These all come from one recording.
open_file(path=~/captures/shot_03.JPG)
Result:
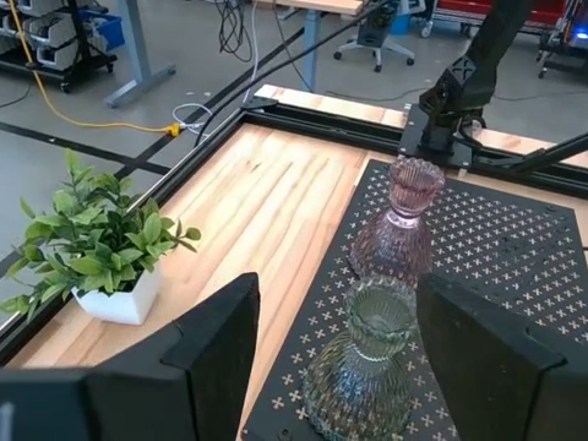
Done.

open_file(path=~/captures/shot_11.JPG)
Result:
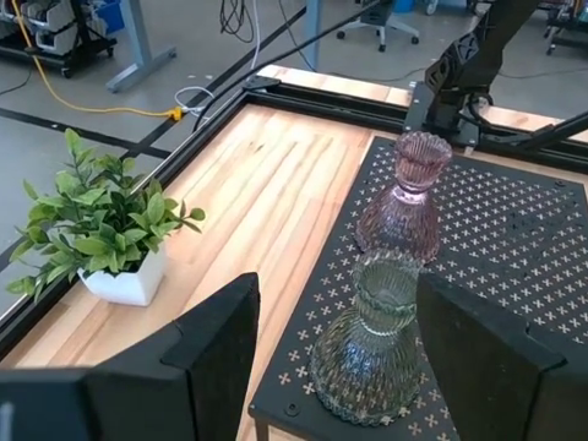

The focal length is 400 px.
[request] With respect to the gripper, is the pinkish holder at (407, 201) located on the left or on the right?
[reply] right
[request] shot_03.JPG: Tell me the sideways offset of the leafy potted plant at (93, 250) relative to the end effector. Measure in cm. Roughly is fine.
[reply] left: 19 cm
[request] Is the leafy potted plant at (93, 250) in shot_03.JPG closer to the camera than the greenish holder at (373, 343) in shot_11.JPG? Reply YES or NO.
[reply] NO
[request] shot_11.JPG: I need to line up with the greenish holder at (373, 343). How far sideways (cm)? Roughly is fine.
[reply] right: 3 cm
